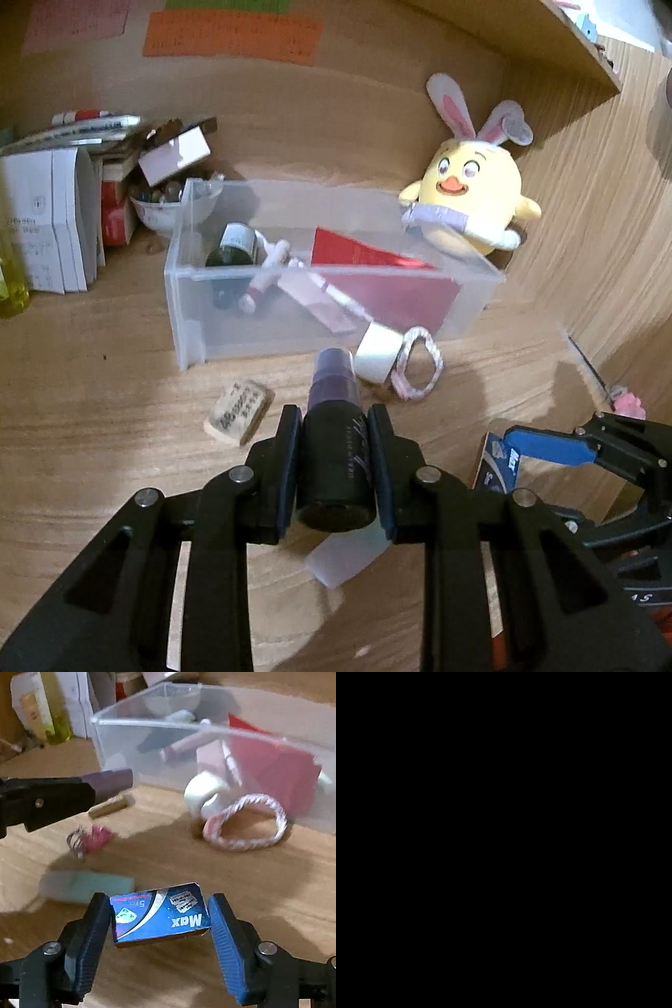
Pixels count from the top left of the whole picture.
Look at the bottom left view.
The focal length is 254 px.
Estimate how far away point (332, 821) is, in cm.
17.7
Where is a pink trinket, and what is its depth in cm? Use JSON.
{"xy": [90, 841], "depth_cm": 21.5}
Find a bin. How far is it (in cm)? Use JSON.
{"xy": [223, 759], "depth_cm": 19.7}
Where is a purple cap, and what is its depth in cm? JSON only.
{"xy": [112, 781], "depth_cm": 17.0}
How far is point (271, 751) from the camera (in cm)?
16.8
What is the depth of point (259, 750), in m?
0.17
